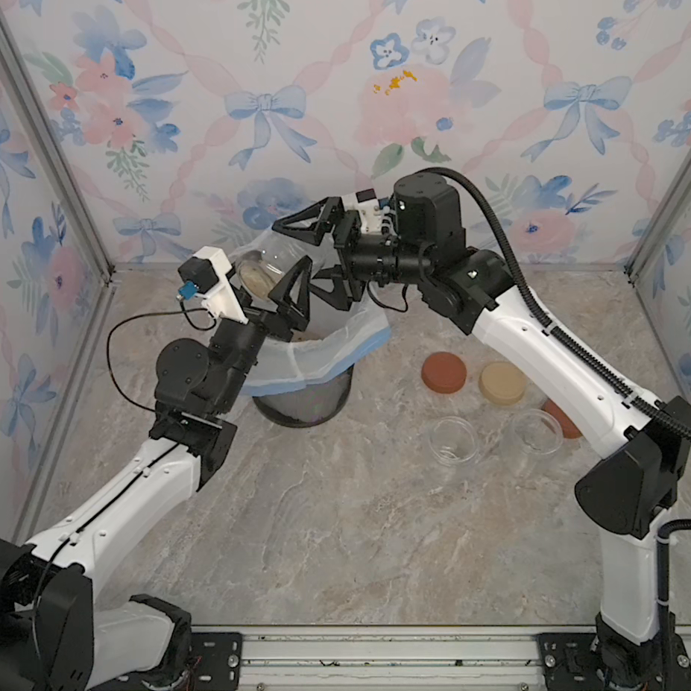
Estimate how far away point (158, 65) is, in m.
0.924
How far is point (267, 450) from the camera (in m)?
0.962
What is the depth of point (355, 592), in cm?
82.0
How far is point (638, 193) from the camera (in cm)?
112.3
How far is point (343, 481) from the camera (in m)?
0.927
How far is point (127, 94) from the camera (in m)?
0.958
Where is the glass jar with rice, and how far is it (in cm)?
(449, 439), 95.9 cm
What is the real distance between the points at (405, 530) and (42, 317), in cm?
75.6
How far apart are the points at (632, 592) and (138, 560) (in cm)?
67.2
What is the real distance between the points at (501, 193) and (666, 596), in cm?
76.8
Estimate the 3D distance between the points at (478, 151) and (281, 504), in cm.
73.1
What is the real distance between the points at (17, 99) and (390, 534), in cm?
93.4
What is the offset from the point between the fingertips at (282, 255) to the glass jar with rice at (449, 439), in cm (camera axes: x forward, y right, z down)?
26.1, 26.1, 28.4
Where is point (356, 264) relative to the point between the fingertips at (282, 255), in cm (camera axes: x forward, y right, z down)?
-4.0, 9.2, 1.6
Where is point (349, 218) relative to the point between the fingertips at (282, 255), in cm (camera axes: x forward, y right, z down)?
-4.4, 8.4, -3.7
